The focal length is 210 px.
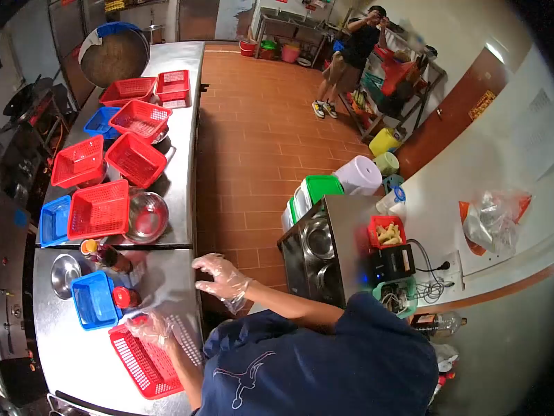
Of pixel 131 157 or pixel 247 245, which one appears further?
pixel 247 245

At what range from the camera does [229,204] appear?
67.01 inches

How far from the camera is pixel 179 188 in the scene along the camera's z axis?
775mm

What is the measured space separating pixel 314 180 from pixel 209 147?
114.6 centimetres

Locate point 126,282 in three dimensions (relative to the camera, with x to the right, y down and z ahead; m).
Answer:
(-0.505, 0.255, 0.554)

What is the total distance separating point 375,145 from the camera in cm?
251.3

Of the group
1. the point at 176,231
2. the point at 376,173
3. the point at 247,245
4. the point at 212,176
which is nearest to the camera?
the point at 176,231

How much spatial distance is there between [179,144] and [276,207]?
3.678 ft

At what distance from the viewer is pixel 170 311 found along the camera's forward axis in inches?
22.56

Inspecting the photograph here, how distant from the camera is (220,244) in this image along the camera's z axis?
1.55 metres

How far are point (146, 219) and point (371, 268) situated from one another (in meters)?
0.93

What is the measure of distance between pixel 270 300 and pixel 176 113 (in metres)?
1.04

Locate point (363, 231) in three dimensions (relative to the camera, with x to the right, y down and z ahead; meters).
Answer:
(0.428, 0.115, 0.983)

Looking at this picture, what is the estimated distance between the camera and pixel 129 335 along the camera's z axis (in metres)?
0.48

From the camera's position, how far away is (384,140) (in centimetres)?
244.9

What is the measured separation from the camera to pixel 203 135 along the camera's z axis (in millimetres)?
1964

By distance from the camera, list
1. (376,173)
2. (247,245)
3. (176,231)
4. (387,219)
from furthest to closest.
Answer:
1. (247,245)
2. (376,173)
3. (387,219)
4. (176,231)

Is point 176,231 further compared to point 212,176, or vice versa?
point 212,176

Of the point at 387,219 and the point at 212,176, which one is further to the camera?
the point at 212,176

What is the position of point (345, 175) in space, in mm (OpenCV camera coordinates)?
(458, -217, 1348)

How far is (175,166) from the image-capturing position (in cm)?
82.2

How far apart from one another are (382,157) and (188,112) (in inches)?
92.67

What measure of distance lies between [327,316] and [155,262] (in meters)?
0.58
